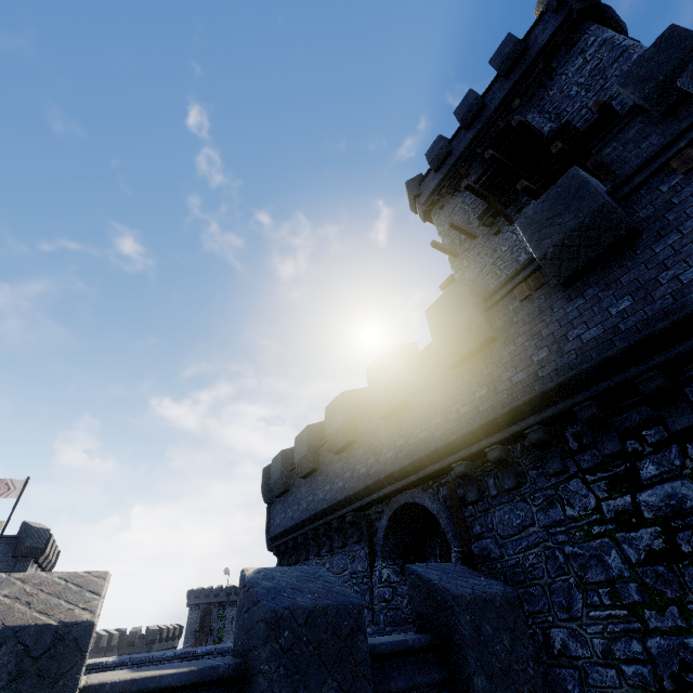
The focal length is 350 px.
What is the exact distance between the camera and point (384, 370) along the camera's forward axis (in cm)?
1028

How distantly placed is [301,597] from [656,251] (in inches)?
281

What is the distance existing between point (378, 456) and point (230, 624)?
9381 cm

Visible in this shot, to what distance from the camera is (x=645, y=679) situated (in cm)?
463

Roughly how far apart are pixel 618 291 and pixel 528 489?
12.8ft

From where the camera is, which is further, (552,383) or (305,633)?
(552,383)

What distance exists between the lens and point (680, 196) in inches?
207

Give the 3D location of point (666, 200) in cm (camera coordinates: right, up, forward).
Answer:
(499, 227, 540)

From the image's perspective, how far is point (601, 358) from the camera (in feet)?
18.3

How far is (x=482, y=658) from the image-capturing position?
16.0 feet

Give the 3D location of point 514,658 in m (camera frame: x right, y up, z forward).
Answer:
(2.48, -4.61, 5.11)

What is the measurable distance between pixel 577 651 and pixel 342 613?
400 centimetres

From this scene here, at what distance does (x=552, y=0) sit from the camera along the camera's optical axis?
14.9 meters

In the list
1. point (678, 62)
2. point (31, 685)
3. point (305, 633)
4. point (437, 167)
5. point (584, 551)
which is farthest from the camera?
point (437, 167)

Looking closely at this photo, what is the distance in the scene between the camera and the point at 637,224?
5664 millimetres

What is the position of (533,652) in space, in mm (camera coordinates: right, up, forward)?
(2868, -4697, 5320)

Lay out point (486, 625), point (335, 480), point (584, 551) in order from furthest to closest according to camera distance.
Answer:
point (335, 480), point (584, 551), point (486, 625)

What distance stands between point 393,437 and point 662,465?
5.97 meters

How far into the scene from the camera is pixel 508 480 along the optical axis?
22.6ft

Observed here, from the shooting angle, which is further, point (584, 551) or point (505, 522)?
point (505, 522)

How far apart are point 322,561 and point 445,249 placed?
1446cm

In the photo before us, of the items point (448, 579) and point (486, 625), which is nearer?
point (486, 625)

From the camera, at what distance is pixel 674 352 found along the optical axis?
16.1 feet
